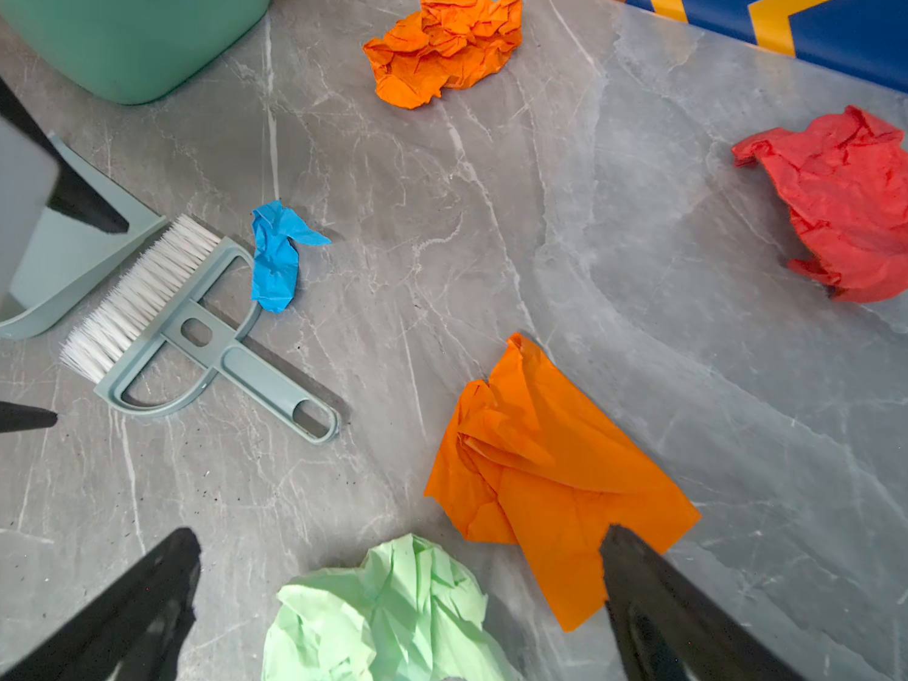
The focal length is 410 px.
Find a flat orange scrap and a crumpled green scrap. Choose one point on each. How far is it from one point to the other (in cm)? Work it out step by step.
Flat orange scrap: pixel (543, 473), depth ≈ 18.5 cm
Crumpled green scrap: pixel (398, 613), depth ≈ 16.9 cm
Difference in the image plane ≈ 8.1 cm
Depth difference = 18.5 - 16.9 = 1.6 cm
Distance = sqrt(difference in the image plane^2 + depth difference^2) = sqrt(8.1^2 + 1.6^2) = 8.3 cm
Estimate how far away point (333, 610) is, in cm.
15.6
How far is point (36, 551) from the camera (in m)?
0.203
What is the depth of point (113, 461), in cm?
21.7
